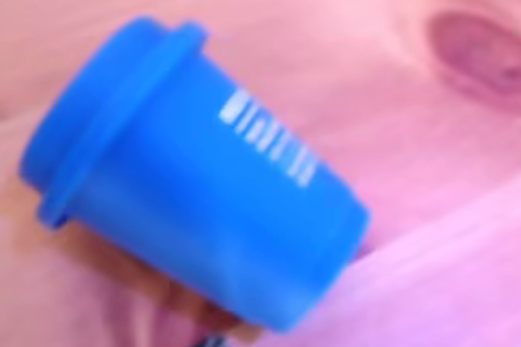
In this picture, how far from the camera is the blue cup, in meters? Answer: The blue cup lies at roughly 0.127 meters from the camera.
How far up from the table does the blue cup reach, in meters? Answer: The blue cup rises 0.038 meters from the table.
